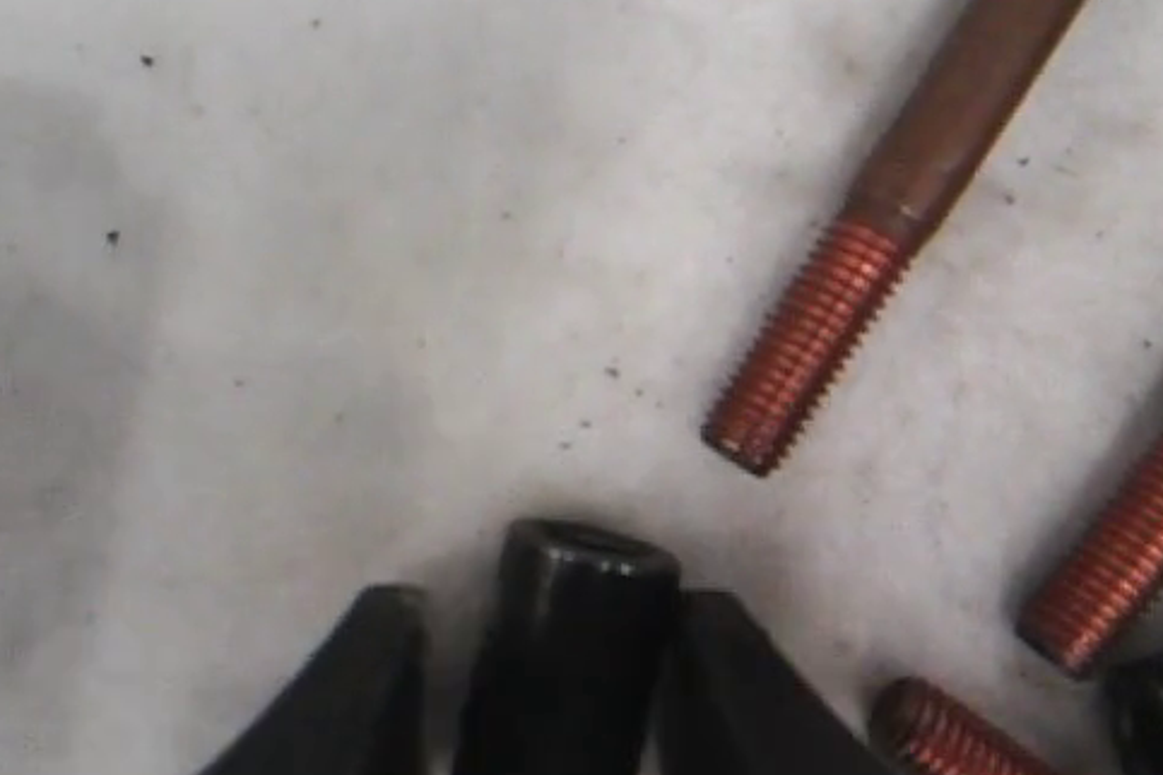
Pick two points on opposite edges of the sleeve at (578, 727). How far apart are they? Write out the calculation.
Physical size ≈ 1.8 cm
Edges: (466, 700), (643, 743)
Size in pixels = √((643 − 466)² + (743 − 700)²) = 182 px
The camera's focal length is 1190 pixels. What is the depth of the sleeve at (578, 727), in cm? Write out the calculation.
Depth = focal length × physical size ÷ size in pixels = 1190 × 1.8 ÷ 182 = 11.8 cm
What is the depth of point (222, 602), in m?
0.12
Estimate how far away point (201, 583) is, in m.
0.12
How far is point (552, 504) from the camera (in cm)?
12.6
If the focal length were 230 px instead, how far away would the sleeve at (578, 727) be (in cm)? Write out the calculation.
Depth = focal length × physical size ÷ size in pixels = 230 × 1.8 ÷ 182 = 2.3 cm
